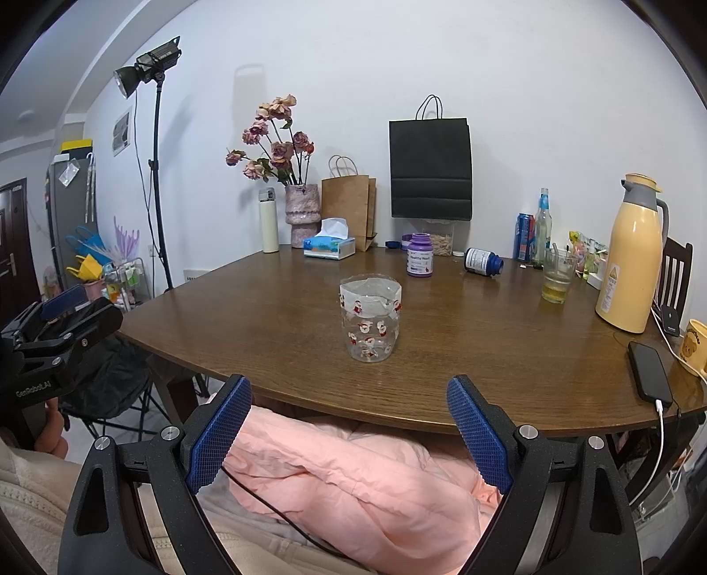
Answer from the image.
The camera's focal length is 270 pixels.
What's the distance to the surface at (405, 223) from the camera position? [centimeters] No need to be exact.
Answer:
93
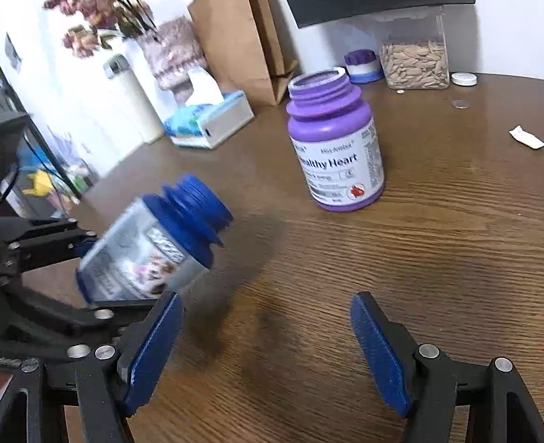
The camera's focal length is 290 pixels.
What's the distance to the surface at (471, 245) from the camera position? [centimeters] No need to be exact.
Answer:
15
